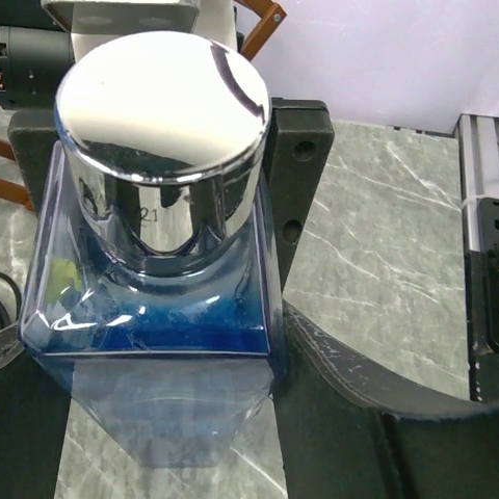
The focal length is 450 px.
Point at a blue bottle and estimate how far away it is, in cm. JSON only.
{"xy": [153, 319], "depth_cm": 9.3}
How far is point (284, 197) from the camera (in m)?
0.17
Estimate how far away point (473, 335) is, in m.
0.38
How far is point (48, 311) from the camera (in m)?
0.09
